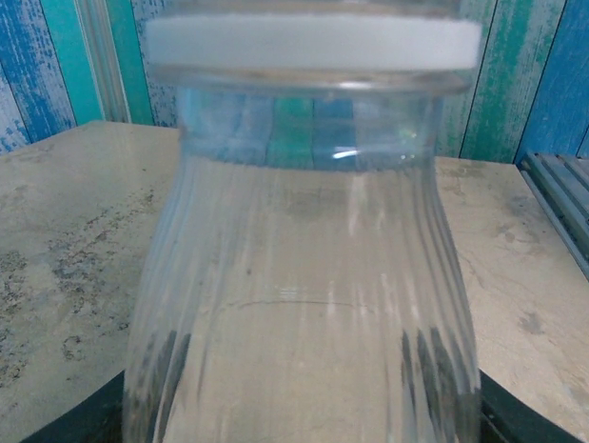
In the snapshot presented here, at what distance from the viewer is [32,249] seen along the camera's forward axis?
32.9cm

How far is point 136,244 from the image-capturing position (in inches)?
13.34

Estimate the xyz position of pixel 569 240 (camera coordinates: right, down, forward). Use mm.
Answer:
(273, 19, 363)

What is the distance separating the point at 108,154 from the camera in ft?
1.736

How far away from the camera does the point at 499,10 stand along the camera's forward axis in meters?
0.484

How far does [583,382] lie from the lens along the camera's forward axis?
219 millimetres

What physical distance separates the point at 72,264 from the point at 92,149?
0.298 metres

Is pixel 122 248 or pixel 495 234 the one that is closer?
pixel 122 248

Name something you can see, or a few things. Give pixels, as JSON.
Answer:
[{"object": "clear ribbed pale bottle", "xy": [305, 308]}, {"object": "white band", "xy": [314, 40]}]

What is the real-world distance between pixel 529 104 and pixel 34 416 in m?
0.646

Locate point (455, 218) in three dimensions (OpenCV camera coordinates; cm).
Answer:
(16.8, -0.3, 38.6)

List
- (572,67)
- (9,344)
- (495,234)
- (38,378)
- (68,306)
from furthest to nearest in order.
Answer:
(572,67), (495,234), (68,306), (9,344), (38,378)

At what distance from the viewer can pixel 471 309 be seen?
27.1 cm

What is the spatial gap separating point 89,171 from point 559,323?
521 millimetres

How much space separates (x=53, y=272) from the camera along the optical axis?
0.991ft

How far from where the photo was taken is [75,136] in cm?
59.7

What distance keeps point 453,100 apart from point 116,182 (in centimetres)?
48.8

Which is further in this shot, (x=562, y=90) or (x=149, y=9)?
(x=149, y=9)
